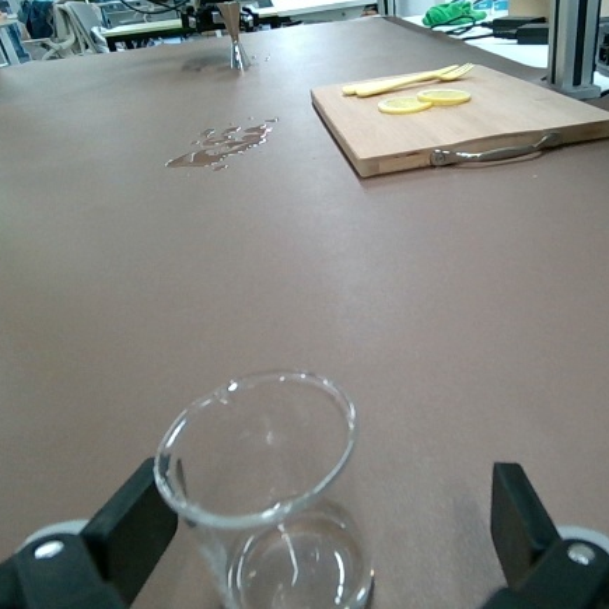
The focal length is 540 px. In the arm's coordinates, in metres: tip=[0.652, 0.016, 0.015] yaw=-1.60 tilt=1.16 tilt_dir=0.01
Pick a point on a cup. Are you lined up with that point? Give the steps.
Cup: pixel (251, 462)
Going straight down, the gripper lands at: (348, 516)
Error right in the image ~ -0.031 m
Error up in the image ~ 0.015 m
Image right, in the arm's axes = (cos(yaw), sin(yaw)) = (cos(-1.60), sin(-1.60)) = (-0.029, -1.000)
Image up, in the arm's axes = (-sin(yaw), cos(yaw)) = (1.000, -0.029)
Move = error right * image right + error up * image up = -0.031 * (-0.029, -1.000) + 0.015 * (1.000, -0.029) = (0.016, 0.031) m
Goal = tip + move = (0.652, 0.016) + (0.016, 0.031) = (0.668, 0.047) m
Length of the move = sqrt(0.016**2 + 0.031**2) = 0.035 m
Lined up (within 0.02 m)? 0.035 >= 0.02, so no
